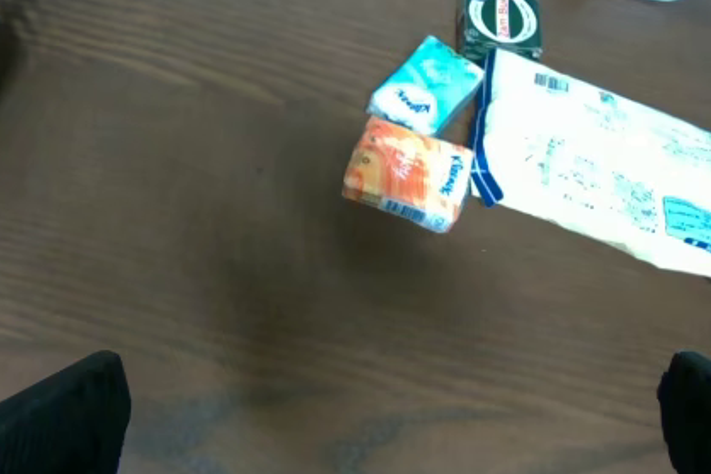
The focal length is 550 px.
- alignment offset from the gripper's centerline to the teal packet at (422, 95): Right 0.02 meters / down 0.04 meters.
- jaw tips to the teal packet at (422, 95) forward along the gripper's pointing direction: 0.29 meters.
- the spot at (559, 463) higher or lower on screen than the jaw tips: Lower.
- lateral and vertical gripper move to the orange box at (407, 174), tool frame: Right 0.01 meters / down 0.07 meters.
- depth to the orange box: 0.34 meters.
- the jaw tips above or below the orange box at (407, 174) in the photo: Below.
